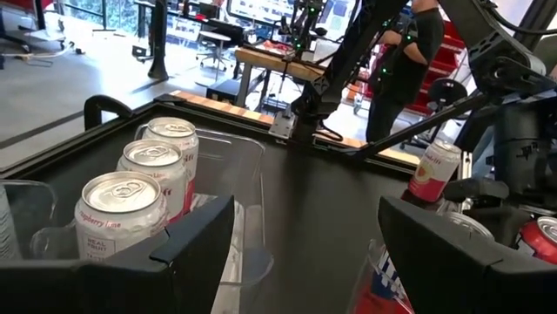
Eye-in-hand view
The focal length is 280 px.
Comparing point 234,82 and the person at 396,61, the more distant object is point 234,82.
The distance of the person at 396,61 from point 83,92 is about 2.75 metres.
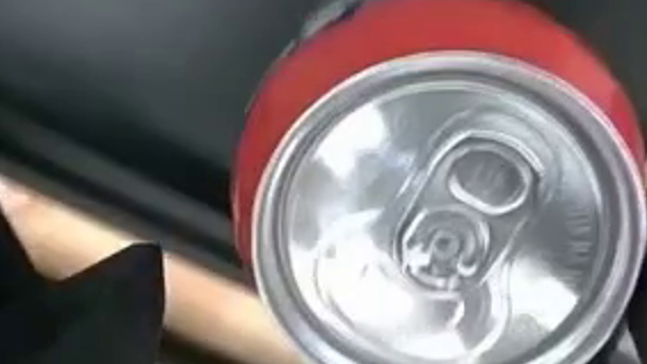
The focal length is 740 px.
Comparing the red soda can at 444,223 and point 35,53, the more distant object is point 35,53.
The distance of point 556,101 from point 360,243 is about 0.03 metres.
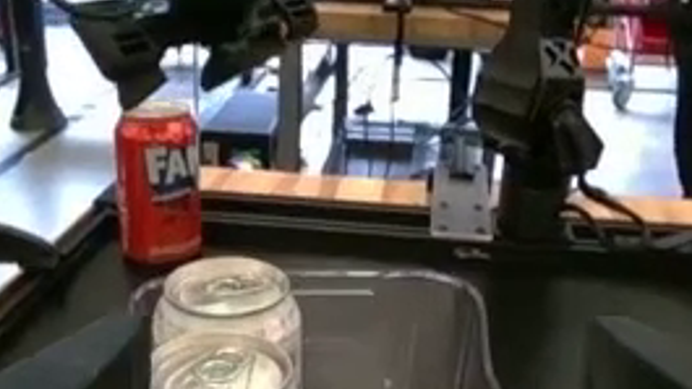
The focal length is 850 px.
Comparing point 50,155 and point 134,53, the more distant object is point 50,155.
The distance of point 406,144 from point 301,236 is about 2.32 metres.
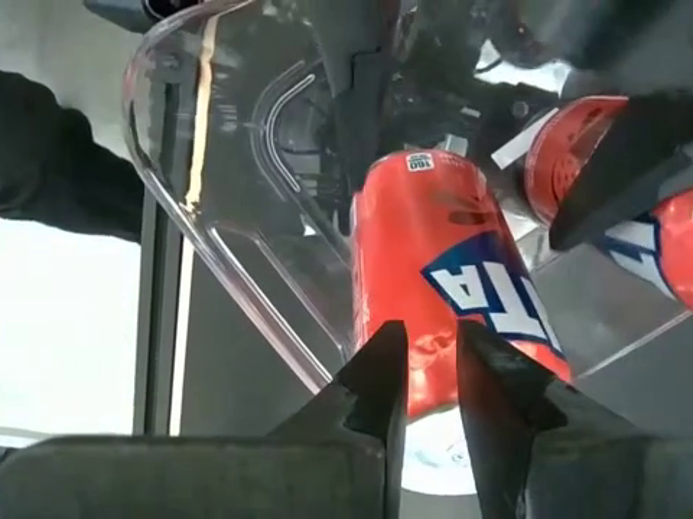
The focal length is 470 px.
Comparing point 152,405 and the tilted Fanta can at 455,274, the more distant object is point 152,405.
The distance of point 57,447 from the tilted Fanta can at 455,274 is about 0.10 metres.
